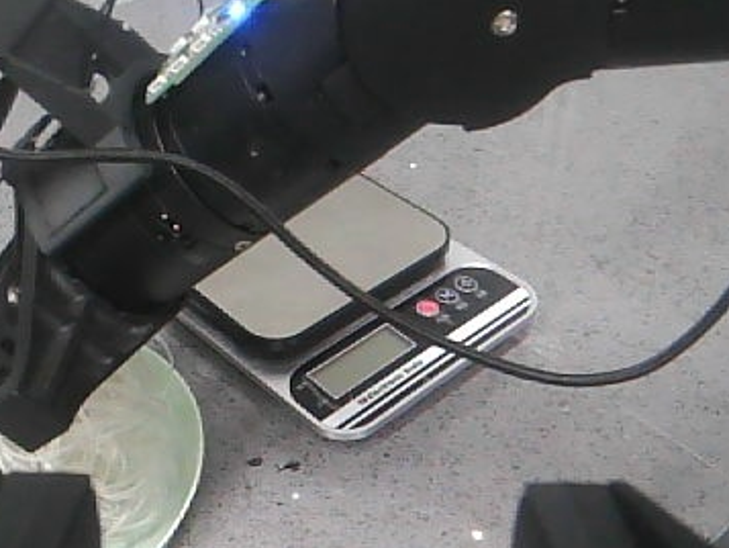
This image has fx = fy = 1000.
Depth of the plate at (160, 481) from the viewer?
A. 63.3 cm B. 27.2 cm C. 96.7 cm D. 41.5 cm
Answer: D
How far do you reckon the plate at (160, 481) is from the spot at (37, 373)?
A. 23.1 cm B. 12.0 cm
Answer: B
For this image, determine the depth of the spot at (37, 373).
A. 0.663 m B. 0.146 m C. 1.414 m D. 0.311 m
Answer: D
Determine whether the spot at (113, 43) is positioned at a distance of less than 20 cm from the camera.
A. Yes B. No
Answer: B
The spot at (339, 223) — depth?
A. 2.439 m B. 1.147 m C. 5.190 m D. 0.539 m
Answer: D
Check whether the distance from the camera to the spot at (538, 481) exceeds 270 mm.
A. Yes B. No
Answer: A
